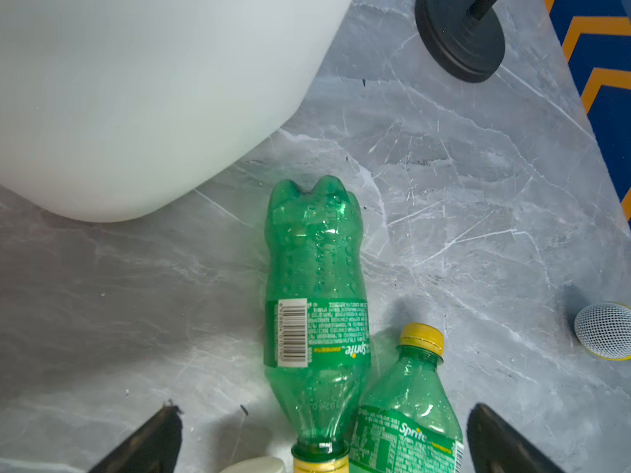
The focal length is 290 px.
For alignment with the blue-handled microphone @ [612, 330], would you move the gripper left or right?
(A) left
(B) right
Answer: (B)
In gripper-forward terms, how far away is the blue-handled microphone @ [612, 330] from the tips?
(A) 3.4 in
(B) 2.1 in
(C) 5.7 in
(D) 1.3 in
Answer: (C)
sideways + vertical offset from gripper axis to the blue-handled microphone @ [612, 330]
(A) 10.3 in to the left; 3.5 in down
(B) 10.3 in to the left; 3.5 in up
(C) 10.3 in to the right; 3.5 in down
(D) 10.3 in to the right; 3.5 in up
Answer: (C)
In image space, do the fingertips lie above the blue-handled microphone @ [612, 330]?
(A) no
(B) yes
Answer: (A)
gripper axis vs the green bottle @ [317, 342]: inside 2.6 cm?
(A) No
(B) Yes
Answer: (B)
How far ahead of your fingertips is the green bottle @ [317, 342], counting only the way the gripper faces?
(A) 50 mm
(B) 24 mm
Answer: (A)
